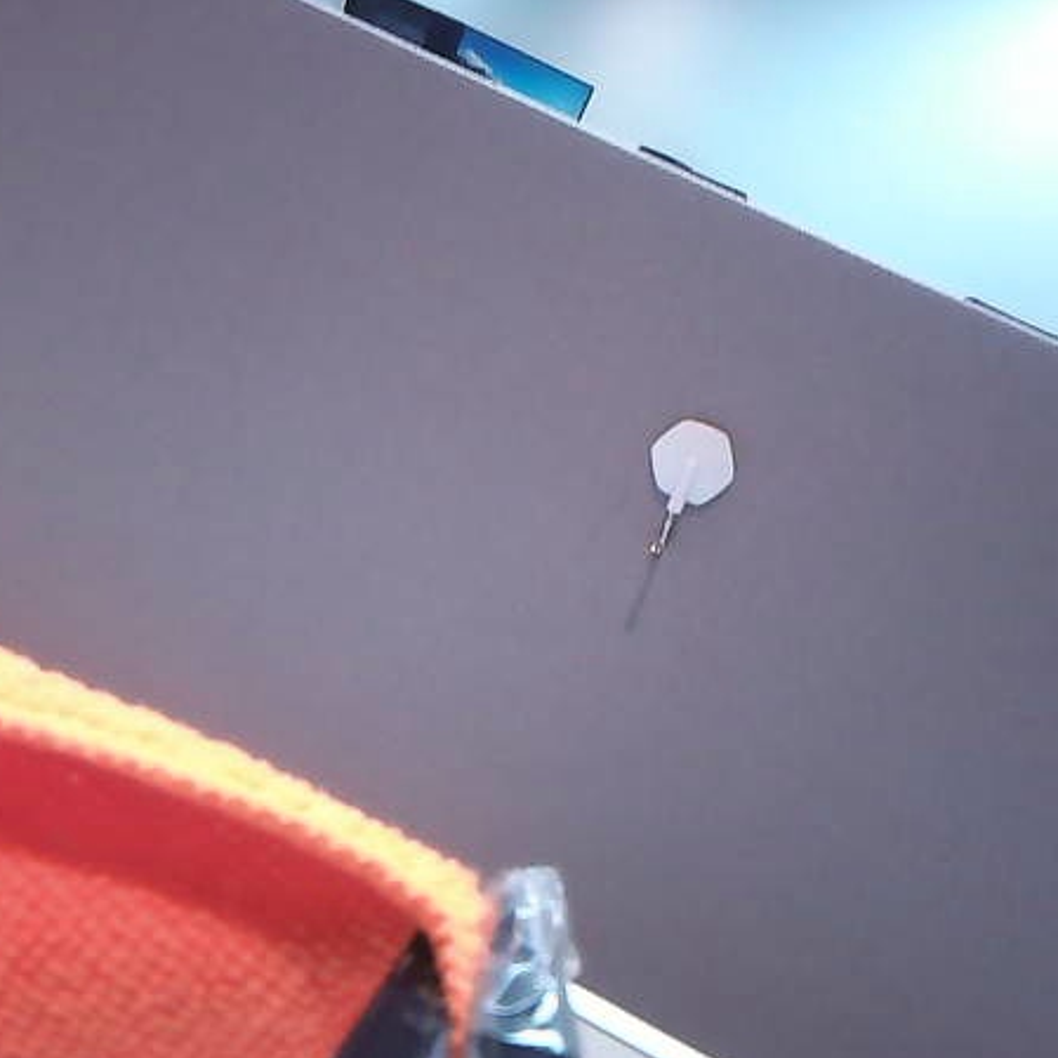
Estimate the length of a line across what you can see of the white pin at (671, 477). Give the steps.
Physical size: about 2.5 cm
Edge pixels: (650, 457), (698, 503)
Size in pixels = sqrt((698 - 650)^2 + (503 - 457)^2) = 66 px
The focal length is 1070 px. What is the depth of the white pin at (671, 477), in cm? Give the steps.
Distance from the camera = focal length * physical size / size in pixels = 1070 * 2.5 / 66 = 40.5 cm
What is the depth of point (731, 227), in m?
0.374
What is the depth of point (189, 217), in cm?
41.8
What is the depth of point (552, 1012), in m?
0.082
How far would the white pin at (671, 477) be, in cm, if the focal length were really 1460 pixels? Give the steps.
Distance from the camera = focal length * physical size / size in pixels = 1460 * 2.5 / 66 = 55.3 cm
